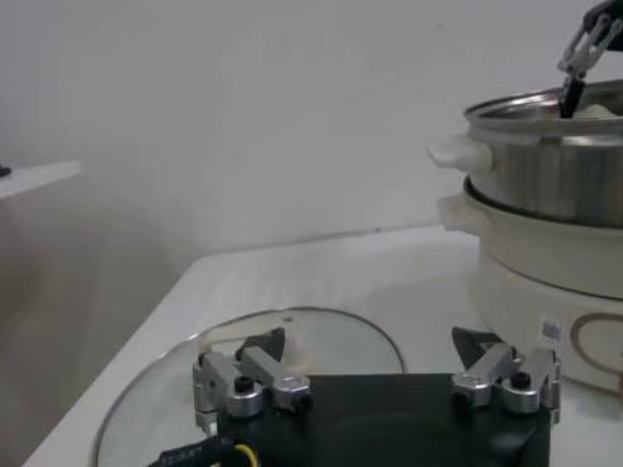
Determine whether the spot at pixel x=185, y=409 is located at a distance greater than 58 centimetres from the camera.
no
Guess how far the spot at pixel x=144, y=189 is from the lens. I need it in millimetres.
roughly 759 millimetres
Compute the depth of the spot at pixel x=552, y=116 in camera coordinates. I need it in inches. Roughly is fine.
roughly 18 inches
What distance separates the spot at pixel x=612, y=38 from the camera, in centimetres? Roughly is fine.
roughly 35 centimetres
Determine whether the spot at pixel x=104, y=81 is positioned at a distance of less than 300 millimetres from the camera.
no
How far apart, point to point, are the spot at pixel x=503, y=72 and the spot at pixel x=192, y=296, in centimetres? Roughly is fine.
roughly 59 centimetres
